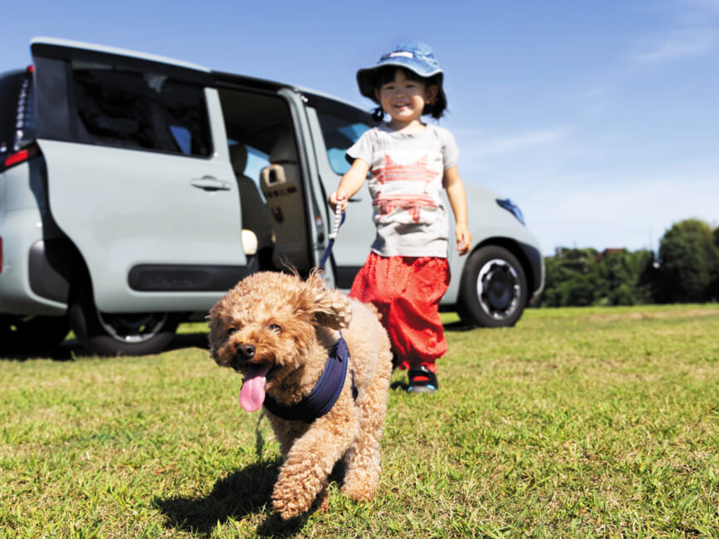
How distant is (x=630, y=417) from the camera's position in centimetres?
313

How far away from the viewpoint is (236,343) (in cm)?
179

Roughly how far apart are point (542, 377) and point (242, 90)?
12.5ft

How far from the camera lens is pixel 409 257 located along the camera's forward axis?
3.54m

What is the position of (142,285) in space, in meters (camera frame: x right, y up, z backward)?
(-1.84, -0.13, -5.22)

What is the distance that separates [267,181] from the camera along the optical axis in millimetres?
6631

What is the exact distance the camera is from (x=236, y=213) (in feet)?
18.5

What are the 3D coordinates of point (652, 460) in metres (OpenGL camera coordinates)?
(1.14, -0.74, -2.47)

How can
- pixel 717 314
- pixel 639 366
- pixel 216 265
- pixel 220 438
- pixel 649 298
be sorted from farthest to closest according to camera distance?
pixel 649 298 > pixel 717 314 > pixel 216 265 > pixel 639 366 > pixel 220 438

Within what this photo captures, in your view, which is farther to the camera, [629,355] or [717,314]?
[717,314]

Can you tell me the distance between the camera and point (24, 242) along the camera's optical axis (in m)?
4.88

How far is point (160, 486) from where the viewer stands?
92.7 inches

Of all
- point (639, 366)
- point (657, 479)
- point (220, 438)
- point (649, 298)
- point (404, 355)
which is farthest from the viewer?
point (649, 298)

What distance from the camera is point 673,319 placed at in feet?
32.7

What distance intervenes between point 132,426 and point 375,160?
76.9 inches

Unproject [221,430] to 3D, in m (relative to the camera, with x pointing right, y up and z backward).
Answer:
(-0.68, -0.80, -3.06)

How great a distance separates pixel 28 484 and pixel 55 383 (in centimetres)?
231

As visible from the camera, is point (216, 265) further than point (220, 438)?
Yes

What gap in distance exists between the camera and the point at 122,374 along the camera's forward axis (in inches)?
186

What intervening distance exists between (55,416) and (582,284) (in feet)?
173

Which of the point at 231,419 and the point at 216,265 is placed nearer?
the point at 231,419

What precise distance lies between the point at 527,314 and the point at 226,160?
8.44 metres

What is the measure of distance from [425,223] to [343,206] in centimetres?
95
